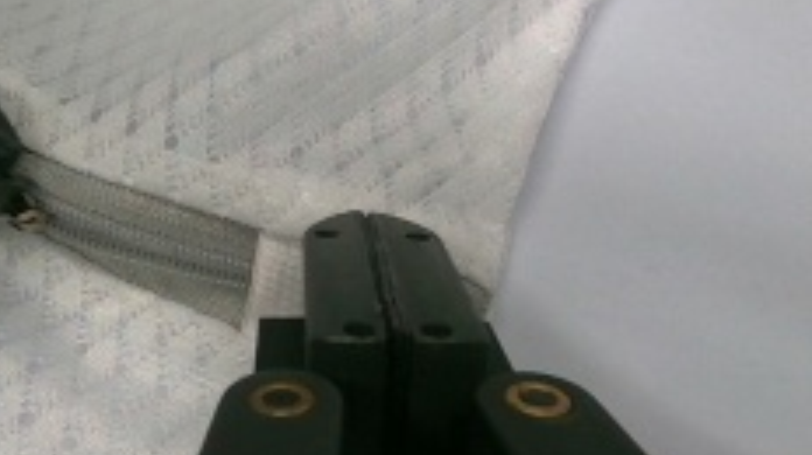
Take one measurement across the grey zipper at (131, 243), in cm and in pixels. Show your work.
Real span ≈ 1.5 cm
Edge pixels: (119, 279), (149, 193)
Apparent span = √((149 - 119)² + (279 - 193)²) = 91 px
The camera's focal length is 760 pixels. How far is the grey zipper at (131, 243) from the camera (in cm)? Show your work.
Depth = focal length · real span / apparent span = 760 · 1.5 / 91 = 12.5 cm
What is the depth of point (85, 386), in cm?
10.4
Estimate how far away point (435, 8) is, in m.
0.130
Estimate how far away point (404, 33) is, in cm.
12.9
